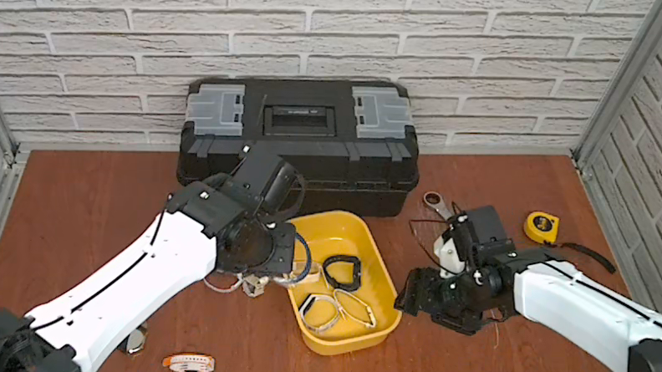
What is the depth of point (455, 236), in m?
0.787
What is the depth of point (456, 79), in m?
1.153
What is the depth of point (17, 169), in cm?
122.7
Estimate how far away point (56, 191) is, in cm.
116.8
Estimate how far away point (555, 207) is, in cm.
115.5
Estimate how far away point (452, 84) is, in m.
1.160
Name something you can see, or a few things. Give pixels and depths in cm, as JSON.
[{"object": "yellow tape measure", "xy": [544, 228], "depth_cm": 108.5}]
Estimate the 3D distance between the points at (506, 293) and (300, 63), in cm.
60.9
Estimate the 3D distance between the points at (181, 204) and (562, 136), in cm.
96.1
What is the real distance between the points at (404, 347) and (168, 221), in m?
0.535
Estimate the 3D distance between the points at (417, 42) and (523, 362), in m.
0.573
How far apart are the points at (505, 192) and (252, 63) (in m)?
0.549
